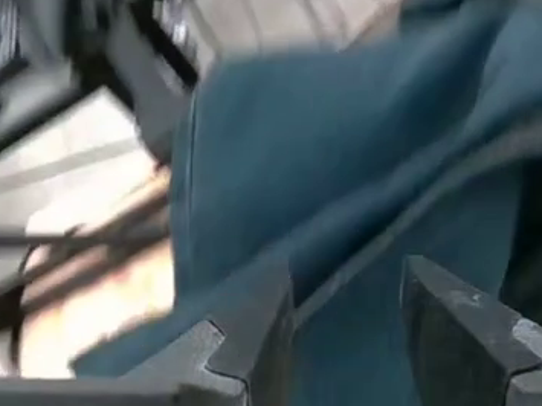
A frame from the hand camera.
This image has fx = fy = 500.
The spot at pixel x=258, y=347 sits 7cm from the camera.
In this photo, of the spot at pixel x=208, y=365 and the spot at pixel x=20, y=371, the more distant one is the spot at pixel x=20, y=371.
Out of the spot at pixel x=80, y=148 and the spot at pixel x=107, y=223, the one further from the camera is the spot at pixel x=80, y=148.
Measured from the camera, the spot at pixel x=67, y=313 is 69cm away.
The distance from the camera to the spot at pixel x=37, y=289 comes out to 72cm.
